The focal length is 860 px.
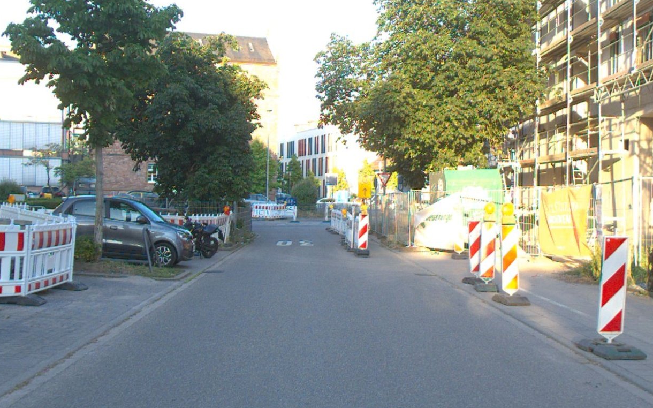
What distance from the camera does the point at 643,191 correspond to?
1053 inches

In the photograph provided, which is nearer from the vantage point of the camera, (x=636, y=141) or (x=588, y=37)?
(x=636, y=141)

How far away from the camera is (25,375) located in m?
7.80

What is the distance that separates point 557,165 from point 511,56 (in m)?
5.08

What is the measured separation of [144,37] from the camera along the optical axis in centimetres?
1769

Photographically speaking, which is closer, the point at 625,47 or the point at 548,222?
the point at 548,222

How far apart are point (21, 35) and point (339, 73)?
1734 centimetres

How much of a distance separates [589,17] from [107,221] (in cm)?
2159

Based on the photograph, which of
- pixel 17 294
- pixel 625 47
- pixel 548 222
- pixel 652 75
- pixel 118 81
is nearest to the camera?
pixel 17 294

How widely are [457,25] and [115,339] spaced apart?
961 inches

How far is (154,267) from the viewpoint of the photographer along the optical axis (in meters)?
18.7

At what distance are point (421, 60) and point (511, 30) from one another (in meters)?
3.54

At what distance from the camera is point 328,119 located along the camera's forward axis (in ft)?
112

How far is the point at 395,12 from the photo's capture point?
109ft

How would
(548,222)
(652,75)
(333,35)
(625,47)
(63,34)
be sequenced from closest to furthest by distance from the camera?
(63,34) < (548,222) < (652,75) < (625,47) < (333,35)

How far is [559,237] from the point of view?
23.0m

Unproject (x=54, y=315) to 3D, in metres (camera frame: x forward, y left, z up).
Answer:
(11.66, 3.68, -1.44)

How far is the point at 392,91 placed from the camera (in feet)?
101

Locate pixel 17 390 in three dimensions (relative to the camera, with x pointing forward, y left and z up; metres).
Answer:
(7.26, 2.60, -1.49)

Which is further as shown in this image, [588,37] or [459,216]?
[588,37]

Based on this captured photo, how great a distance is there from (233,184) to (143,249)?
41.1 feet

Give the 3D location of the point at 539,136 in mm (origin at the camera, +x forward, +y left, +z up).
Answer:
(38548, -9478, 2850)

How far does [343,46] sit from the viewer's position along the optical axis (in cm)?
3377
